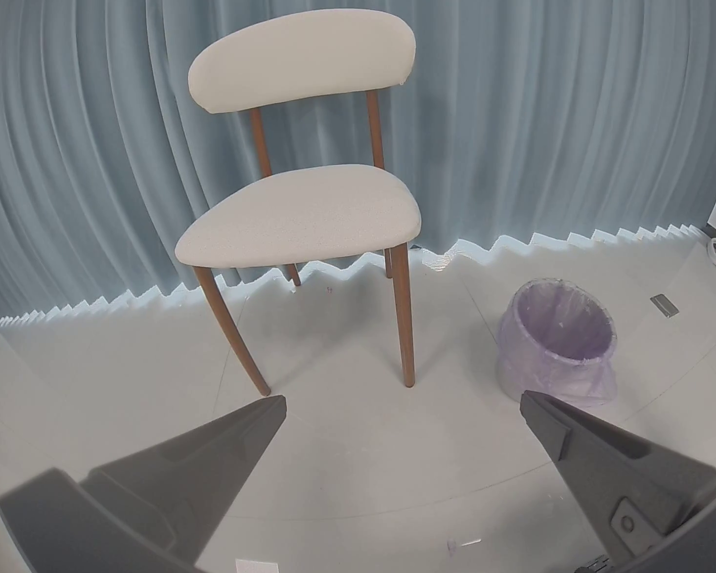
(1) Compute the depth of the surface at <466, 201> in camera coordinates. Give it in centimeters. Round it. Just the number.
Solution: 89
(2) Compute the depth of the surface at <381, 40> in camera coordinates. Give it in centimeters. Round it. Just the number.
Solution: 38
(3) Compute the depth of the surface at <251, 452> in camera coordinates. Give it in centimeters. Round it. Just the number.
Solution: 8
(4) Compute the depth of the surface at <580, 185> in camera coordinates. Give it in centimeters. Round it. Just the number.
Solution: 73
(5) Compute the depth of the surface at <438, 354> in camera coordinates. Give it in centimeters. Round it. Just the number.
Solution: 68
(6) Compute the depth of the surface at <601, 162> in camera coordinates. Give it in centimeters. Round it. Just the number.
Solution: 68
